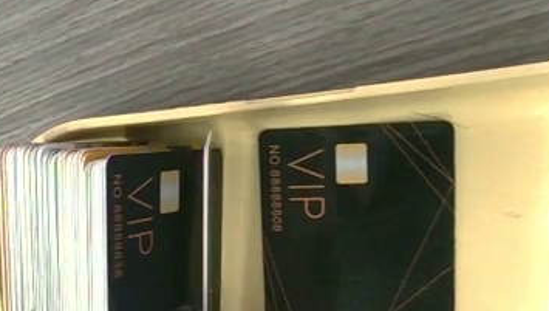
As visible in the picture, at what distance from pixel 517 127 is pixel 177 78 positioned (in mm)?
99

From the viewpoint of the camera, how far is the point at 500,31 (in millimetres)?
182

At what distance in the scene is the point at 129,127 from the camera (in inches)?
7.12

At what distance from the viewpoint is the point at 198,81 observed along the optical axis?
0.208 m

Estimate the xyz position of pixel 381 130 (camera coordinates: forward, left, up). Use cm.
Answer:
(18.1, -2.8, 0.6)

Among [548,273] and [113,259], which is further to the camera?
[548,273]

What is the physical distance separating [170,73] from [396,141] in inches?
2.92

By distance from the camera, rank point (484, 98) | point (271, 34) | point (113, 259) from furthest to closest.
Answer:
point (271, 34) → point (484, 98) → point (113, 259)

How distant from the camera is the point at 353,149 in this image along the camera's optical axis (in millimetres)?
182

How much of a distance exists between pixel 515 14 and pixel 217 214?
0.092 metres

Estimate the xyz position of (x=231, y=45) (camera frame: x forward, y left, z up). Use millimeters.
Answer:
(205, 13, 32)

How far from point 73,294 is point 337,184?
7.6 cm

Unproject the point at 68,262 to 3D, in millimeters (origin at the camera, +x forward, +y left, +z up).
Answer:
(151, 48, -25)

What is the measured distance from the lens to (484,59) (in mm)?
184

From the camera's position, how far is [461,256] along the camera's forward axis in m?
0.182

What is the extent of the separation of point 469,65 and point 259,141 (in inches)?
2.31

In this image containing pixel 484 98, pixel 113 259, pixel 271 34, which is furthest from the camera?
pixel 271 34

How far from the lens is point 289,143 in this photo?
186 mm

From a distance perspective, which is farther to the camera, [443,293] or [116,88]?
[116,88]

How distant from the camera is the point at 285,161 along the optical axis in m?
0.186

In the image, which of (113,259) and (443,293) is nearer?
(113,259)

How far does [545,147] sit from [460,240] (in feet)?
0.102

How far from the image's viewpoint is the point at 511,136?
178 millimetres
